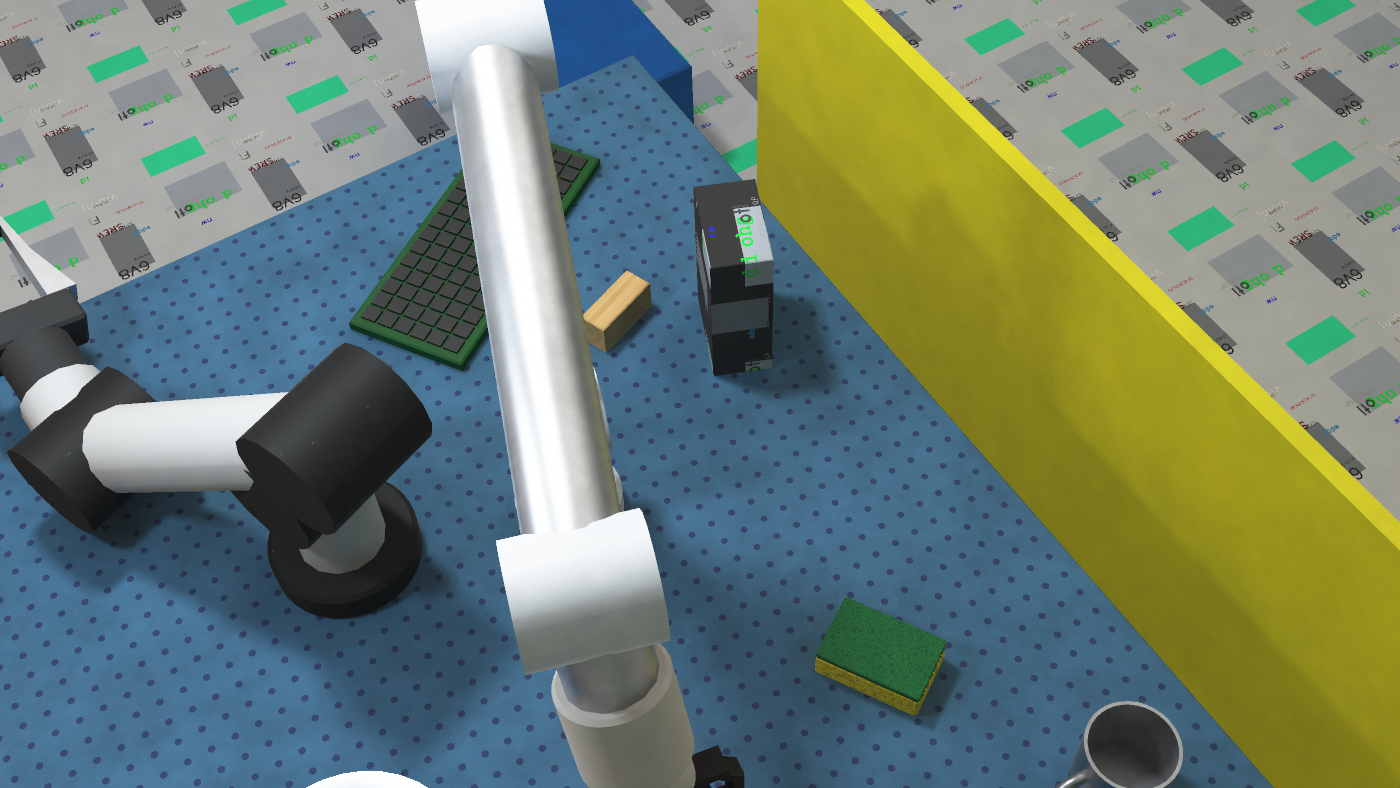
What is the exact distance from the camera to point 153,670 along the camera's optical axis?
4.687 ft

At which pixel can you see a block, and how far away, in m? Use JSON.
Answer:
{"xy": [617, 311], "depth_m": 1.597}

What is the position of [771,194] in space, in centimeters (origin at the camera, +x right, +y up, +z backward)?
(9.5, 26.6, -216.3)

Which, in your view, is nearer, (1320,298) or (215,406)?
(215,406)

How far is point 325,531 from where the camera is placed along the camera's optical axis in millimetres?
1268

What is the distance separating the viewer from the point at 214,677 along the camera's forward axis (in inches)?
56.03

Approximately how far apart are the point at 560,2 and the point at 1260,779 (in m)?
1.679

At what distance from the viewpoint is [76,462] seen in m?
1.407

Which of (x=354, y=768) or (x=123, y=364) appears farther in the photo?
(x=123, y=364)

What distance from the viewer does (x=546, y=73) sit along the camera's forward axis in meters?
1.072

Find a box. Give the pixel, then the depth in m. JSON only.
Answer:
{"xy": [734, 276], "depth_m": 1.474}

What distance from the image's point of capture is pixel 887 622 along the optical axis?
1400mm

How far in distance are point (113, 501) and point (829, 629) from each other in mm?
640

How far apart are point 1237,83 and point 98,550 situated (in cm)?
212.3

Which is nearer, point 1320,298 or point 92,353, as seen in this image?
point 92,353

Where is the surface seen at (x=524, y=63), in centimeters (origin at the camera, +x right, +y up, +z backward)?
(-11.4, 21.6, -106.0)

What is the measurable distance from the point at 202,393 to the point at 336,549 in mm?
293

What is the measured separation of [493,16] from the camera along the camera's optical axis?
105.6 centimetres

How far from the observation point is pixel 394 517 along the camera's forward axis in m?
1.472
